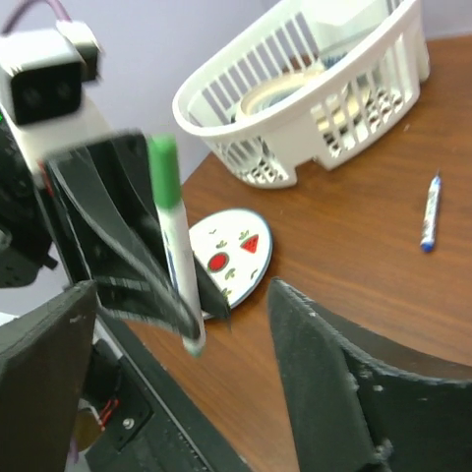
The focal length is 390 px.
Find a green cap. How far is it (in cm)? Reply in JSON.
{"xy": [161, 147], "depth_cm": 15.4}
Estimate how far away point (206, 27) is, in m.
0.811
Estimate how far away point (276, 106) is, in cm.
49.5
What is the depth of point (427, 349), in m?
0.371
